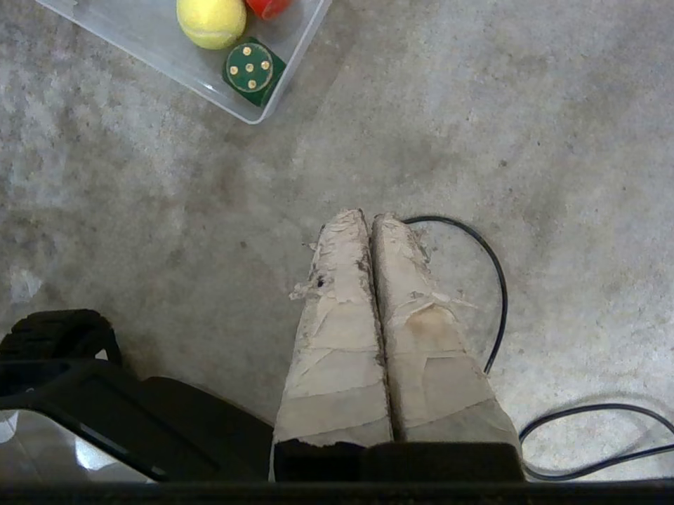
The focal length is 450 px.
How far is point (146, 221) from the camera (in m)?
0.512
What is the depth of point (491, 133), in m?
0.470
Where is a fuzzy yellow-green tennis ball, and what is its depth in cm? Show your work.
Location: (213, 36)
Endpoints: (180, 24), (245, 24)
Apparent size = 245 − 180 = 65 px
Real size ≈ 6.2 cm
Depth = focal length × real size ÷ apparent size = 450 × 6.2 ÷ 65 = 42.9 cm
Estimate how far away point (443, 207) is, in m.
0.488
